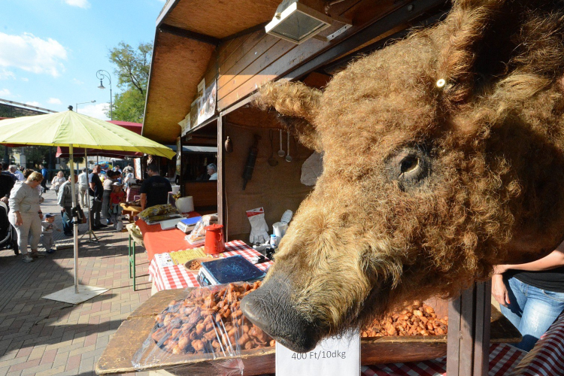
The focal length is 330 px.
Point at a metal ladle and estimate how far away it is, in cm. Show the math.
Pixel: (272, 150)
Endpoints: (271, 129), (273, 166)
Size in pixels = sqrt((273 - 271)**2 + (166 - 129)**2) = 37 px
Physical size ~ 29.2 cm
Distance = focal length * physical size / size in pixels = 330 * 29.2 / 37 = 260.4 cm
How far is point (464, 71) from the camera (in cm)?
68.6
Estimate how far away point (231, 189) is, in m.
2.423
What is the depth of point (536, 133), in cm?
73.9
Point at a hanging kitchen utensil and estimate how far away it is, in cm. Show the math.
Pixel: (250, 162)
Endpoints: (243, 189), (258, 134)
Size in pixels = sqrt((258 - 243)**2 + (189 - 134)**2) = 57 px
Physical size ~ 42.7 cm
Distance = focal length * physical size / size in pixels = 330 * 42.7 / 57 = 247.2 cm
